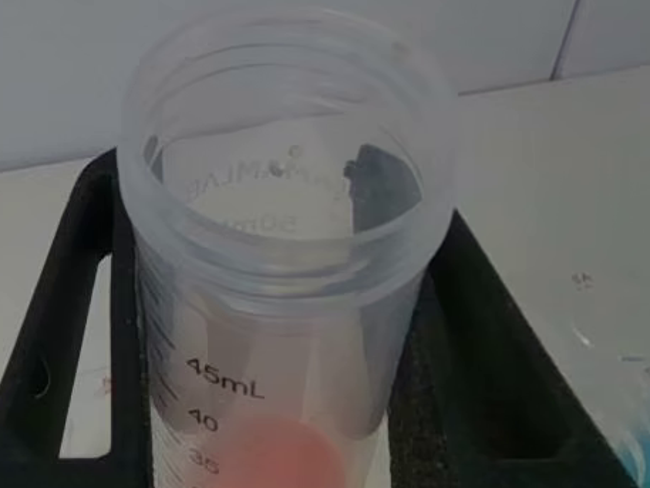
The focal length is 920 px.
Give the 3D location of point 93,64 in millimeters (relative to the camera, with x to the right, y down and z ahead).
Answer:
(-103, -79, 394)

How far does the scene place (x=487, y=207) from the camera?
0.433 metres

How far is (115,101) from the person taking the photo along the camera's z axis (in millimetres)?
412

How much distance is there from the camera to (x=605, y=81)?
1.692 ft

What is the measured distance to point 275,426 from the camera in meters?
0.106

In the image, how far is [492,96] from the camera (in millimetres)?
496

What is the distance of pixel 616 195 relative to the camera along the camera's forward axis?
1.477 feet

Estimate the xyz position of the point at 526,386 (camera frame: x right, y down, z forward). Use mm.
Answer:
(18, 13, 90)

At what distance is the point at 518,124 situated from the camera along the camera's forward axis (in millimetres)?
480

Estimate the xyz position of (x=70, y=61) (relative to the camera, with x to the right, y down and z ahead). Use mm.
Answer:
(-111, -80, 388)

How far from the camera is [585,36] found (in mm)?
499

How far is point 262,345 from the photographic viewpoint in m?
0.097
